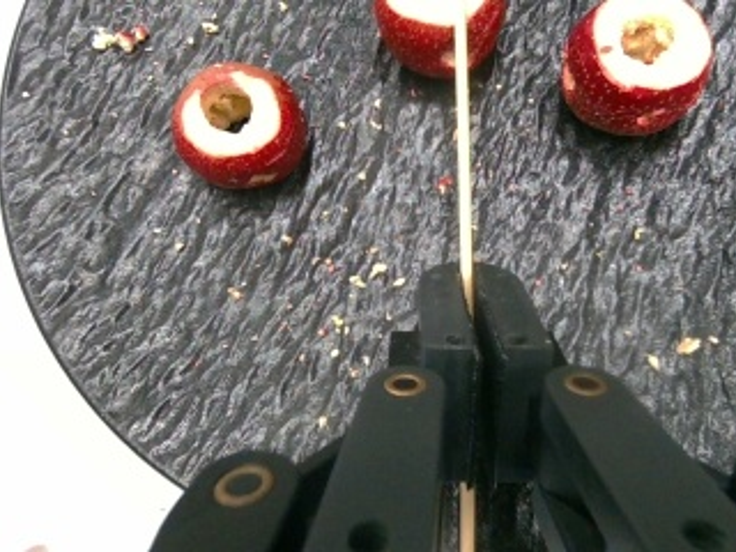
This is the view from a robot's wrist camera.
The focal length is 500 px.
- Quick one: the spot at (532, 451) nearer the lens than the spot at (240, 21)? Yes or no?
- yes
- Can you tell how far the spot at (578, 148) is from the camera?
- 0.119m
- What's the distance from my viewpoint to the plate near (155, 286)?
- 0.120m
- From the camera's viewpoint, is the spot at (417, 286) closer in than the spot at (401, 348)? Yes or no?
- no
- Distance, the plate near (155, 286) to the spot at (141, 523)?
- 0.060m
- What distance is the spot at (362, 251) from the camera at?
- 0.121m
